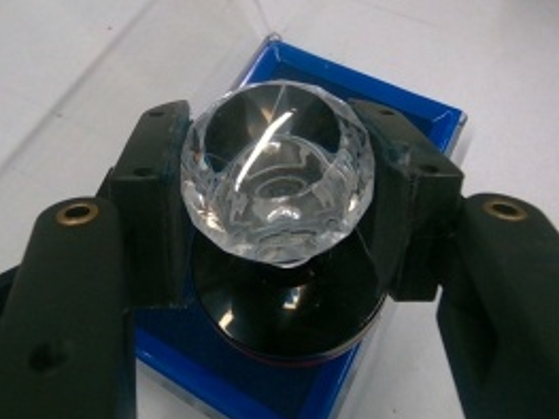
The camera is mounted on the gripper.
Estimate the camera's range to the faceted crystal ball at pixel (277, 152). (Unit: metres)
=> That's 0.101m.
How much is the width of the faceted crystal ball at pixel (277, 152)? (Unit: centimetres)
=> The faceted crystal ball at pixel (277, 152): about 4.0cm.
